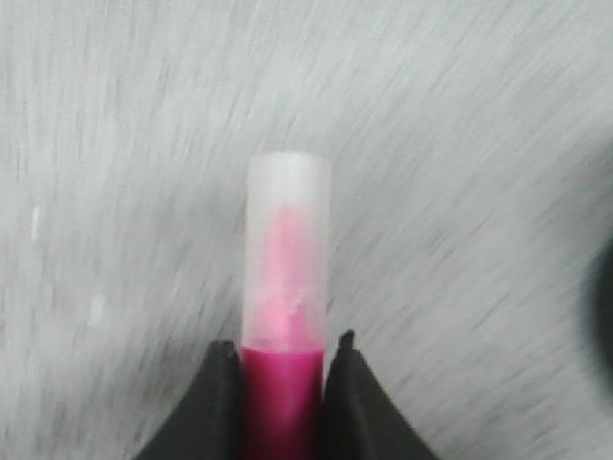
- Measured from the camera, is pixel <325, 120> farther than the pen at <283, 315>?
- yes
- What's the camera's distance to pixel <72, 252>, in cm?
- approx. 22.8 centimeters
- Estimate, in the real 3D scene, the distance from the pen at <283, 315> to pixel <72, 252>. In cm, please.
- approx. 14.2 centimeters
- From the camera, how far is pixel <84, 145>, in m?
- approx. 0.240 meters
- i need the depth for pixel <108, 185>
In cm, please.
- approx. 23.6 centimeters
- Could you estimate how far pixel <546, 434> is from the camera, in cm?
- approx. 21.6 centimeters
